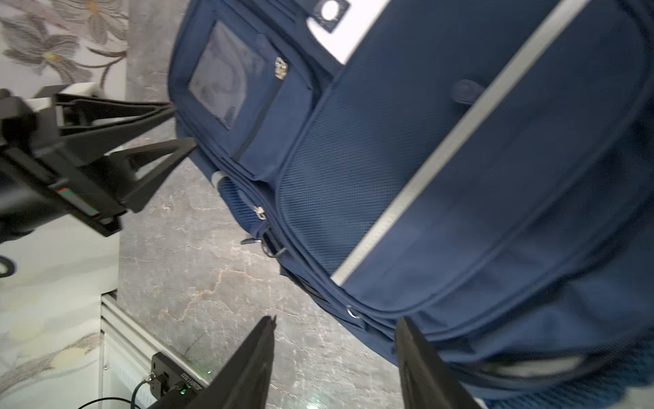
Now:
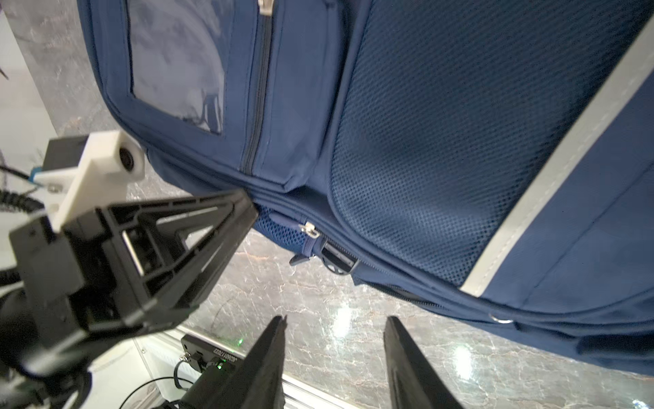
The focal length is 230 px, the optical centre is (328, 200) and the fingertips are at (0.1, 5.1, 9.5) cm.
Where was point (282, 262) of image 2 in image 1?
[274, 286]
